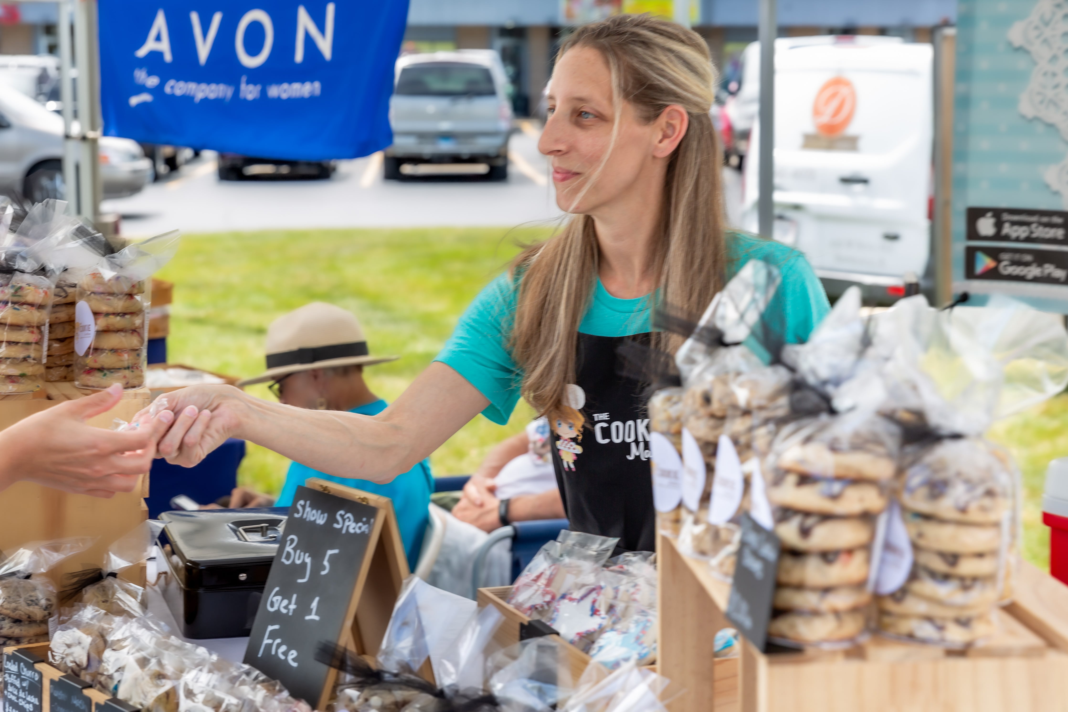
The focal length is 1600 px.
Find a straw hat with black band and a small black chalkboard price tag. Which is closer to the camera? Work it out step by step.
Straw hat with black band: pixel (315, 343), depth ~ 282.6 cm
Small black chalkboard price tag: pixel (754, 582), depth ~ 129.2 cm
Comparison: 129.2 < 282.6
Closer to the camera: small black chalkboard price tag
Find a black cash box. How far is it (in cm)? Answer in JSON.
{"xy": [218, 567], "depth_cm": 187.8}
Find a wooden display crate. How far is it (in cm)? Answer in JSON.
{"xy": [520, 619], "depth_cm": 171.7}
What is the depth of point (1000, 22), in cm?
274.2
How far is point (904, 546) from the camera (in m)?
1.276
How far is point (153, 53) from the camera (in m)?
3.243
